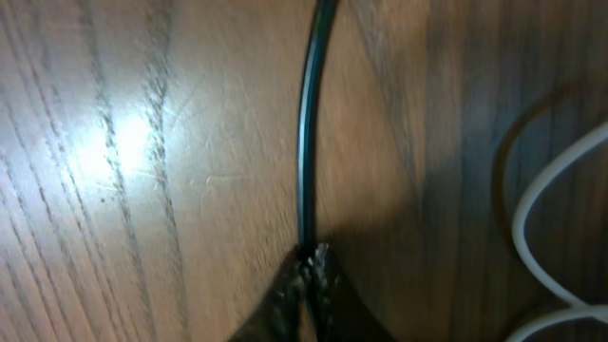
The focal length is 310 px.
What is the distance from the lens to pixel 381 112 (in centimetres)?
8.5

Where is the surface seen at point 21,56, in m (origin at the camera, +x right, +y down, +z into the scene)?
(-0.075, -0.030, 0.081)

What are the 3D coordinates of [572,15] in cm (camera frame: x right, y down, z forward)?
(7.0, -4.0, 7.9)

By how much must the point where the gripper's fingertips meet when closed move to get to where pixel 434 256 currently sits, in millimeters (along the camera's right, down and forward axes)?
(42, -7, 2)

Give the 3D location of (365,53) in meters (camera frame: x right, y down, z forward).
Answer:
(0.017, -0.031, 0.081)

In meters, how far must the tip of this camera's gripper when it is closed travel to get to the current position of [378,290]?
0.03

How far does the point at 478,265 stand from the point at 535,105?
0.05 meters

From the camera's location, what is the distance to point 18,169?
8.9 cm

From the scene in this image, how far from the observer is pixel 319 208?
0.09 m

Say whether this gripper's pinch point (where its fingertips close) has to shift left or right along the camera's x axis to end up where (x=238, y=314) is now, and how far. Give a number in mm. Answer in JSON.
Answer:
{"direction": "left", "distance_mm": 20}

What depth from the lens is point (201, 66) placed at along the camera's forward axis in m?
0.08

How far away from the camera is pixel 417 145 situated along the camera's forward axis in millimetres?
87

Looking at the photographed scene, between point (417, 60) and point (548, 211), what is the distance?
0.06 meters

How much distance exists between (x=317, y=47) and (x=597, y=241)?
0.10 metres

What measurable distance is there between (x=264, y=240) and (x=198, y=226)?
0.02 m

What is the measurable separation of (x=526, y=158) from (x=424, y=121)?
33mm

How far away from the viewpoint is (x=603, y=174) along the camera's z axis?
89 mm

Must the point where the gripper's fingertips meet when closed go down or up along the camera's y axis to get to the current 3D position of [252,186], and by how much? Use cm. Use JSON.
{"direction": "up", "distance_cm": 3.0}

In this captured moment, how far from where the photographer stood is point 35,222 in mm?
93

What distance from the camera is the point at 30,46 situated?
81 mm

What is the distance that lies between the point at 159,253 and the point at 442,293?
3.60 inches

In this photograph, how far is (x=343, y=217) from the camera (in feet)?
0.30
